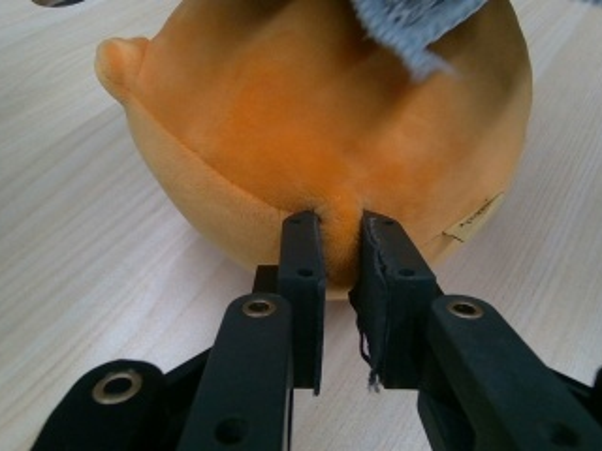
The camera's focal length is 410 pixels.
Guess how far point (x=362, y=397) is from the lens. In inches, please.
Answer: Looks like 5.9 inches.
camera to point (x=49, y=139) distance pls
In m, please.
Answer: Estimated at 0.222 metres.
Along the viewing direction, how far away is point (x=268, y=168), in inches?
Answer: Depth: 3.8 inches.
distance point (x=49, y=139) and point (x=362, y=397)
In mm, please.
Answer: roughly 207 millimetres
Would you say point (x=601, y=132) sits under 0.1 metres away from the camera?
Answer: No
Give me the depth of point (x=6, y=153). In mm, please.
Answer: Looks like 216 millimetres.
